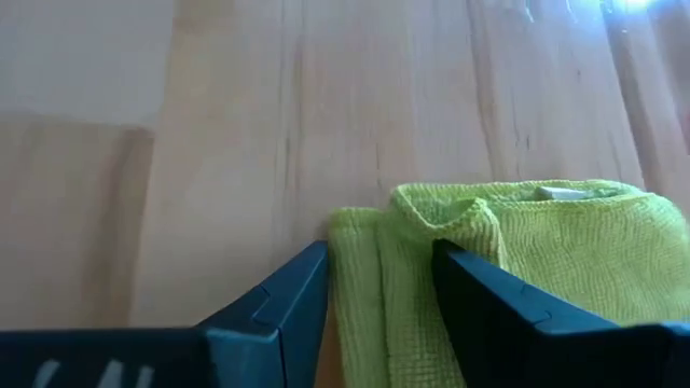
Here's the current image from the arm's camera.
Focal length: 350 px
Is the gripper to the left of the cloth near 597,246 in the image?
yes
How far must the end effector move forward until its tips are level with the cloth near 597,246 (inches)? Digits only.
0.9
